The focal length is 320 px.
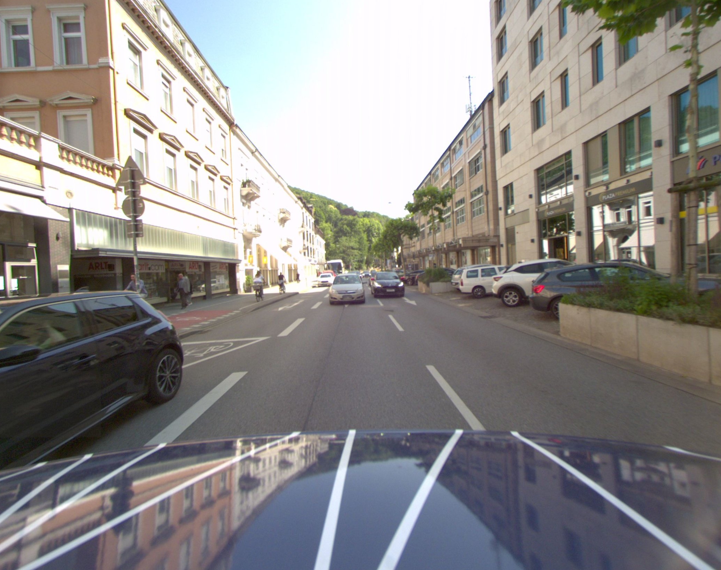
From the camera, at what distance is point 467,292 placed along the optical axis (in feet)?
49.2

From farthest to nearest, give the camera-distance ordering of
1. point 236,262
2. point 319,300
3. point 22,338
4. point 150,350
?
point 236,262 > point 319,300 > point 150,350 > point 22,338

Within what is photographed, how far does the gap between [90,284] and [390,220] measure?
2635cm

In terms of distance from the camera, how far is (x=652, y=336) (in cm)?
480

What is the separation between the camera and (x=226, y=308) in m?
16.1

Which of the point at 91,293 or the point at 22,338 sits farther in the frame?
the point at 91,293

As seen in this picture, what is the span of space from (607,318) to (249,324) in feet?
33.2

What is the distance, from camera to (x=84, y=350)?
3048 mm

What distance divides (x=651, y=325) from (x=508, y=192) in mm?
25837

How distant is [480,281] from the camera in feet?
48.4

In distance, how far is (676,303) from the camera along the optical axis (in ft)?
16.0

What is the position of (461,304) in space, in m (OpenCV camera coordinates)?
(4.52, 0.88, 14.39)

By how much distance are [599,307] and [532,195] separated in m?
20.3

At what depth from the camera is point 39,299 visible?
1016cm

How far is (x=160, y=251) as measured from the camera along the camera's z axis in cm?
1582

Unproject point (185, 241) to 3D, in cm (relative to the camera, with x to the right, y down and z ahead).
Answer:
(-1029, -254, 1822)

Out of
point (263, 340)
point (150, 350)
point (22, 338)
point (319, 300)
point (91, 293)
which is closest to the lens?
point (22, 338)

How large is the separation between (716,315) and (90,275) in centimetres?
1811

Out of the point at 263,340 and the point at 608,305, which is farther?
the point at 263,340

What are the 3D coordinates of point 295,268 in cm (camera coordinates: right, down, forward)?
(-1070, -279, 5140)

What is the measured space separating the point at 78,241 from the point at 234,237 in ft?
49.9

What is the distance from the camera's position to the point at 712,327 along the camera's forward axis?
411 cm

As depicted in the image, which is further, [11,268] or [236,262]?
[236,262]
